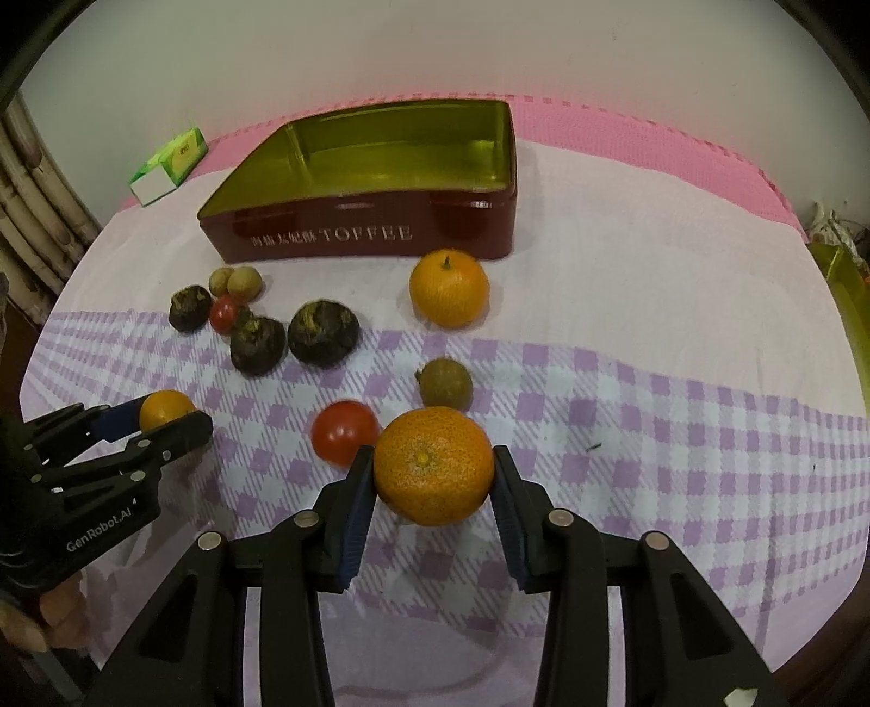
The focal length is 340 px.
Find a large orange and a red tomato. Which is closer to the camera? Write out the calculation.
Large orange: at (433, 457), depth ≈ 9.5 cm
Red tomato: at (346, 426), depth ≈ 13.2 cm
Comparison: 9.5 < 13.2
Answer: large orange
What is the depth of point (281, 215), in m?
0.18
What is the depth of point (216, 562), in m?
0.06
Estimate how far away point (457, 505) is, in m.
0.09
